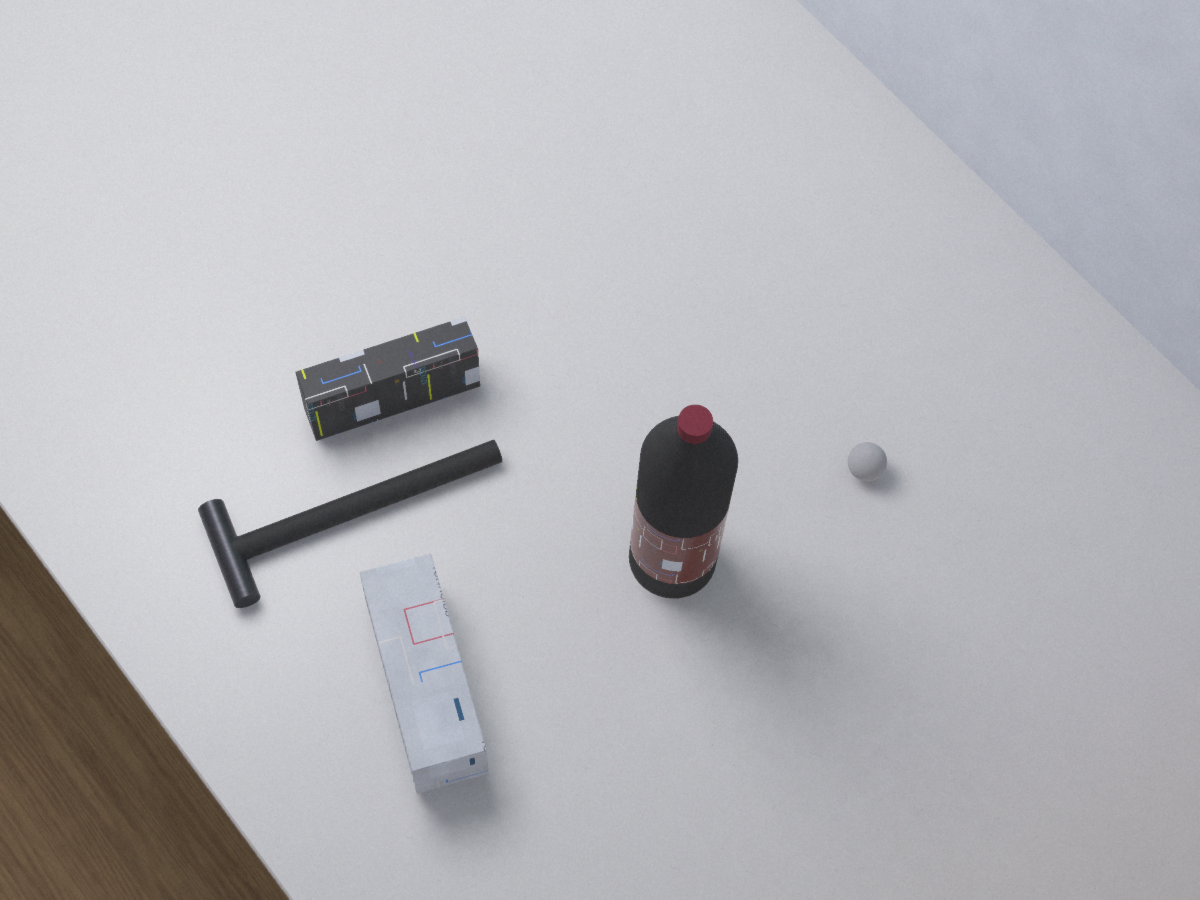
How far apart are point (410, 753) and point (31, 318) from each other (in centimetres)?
64.9

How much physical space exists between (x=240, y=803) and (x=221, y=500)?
0.304 meters

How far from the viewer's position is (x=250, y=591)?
1887 millimetres

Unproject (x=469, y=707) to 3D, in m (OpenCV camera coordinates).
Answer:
(-0.120, 0.237, 1.790)

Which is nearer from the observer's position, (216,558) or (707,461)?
(707,461)

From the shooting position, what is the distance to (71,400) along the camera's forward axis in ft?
6.552

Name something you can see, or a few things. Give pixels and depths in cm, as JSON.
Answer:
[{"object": "box", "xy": [389, 378], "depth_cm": 192.7}, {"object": "ball", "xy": [867, 461], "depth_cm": 195.2}]

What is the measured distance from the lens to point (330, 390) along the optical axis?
191.7 cm

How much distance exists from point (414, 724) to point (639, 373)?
465 mm

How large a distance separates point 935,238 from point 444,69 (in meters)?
0.579

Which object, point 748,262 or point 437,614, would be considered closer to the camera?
point 437,614

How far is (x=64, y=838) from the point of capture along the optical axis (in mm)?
2662

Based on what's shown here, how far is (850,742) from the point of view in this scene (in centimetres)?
186.6

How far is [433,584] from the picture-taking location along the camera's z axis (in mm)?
1841

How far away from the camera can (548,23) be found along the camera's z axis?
2.219m

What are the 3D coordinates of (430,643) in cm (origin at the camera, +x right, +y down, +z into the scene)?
(-15.8, 18.1, 181.6)

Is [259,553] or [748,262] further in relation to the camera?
[748,262]

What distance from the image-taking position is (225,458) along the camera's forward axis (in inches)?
77.73
